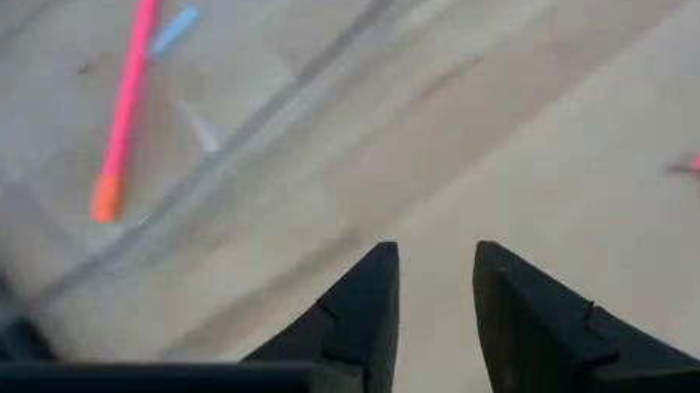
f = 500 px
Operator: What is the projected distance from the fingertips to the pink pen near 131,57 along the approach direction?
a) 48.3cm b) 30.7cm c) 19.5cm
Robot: c)
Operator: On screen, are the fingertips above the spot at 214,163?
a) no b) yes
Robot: a)
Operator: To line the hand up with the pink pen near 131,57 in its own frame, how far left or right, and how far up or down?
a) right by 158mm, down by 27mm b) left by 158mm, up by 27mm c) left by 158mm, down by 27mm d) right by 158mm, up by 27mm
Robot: b)
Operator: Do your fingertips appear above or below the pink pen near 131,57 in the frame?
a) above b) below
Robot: b)
